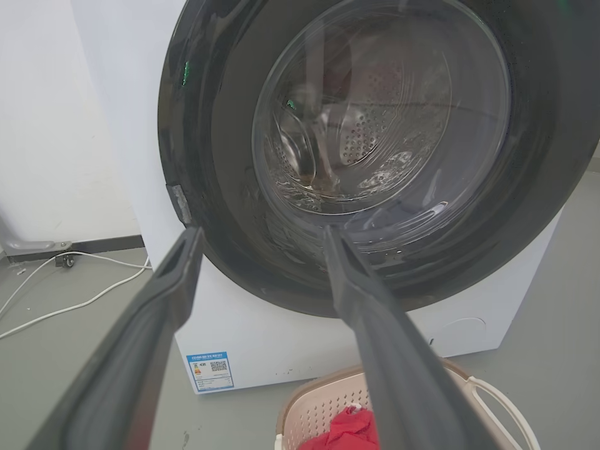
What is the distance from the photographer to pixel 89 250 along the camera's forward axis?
102.4cm

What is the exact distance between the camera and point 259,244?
391mm

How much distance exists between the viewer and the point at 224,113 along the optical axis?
1.021 ft

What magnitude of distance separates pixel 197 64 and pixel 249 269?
24.6 centimetres

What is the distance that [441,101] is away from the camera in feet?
1.311

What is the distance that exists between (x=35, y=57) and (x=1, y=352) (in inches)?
30.28

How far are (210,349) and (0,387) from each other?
558mm

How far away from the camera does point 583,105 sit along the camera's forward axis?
1.139 ft

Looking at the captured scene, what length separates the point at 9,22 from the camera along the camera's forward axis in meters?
0.637

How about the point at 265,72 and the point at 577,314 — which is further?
the point at 577,314

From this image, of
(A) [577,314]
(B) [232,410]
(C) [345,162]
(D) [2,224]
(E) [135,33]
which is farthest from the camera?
(D) [2,224]

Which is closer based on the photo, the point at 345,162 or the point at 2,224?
the point at 345,162

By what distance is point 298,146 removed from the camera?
1.299 ft

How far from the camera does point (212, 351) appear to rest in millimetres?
516

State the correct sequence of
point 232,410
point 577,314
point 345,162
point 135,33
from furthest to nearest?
1. point 577,314
2. point 232,410
3. point 345,162
4. point 135,33

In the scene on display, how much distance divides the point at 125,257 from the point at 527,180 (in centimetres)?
109.1

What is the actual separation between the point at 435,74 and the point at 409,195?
16.1 centimetres

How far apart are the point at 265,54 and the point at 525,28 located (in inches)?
10.36

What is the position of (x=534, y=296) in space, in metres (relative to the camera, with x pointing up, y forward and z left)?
(-0.175, 0.792, -0.573)

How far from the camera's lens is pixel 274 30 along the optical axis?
285 millimetres

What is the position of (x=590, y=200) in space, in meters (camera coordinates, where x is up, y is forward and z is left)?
(0.088, 1.163, -1.056)

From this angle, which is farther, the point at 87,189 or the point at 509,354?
the point at 87,189

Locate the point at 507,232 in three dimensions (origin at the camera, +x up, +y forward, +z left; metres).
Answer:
(-0.009, 0.429, -0.275)
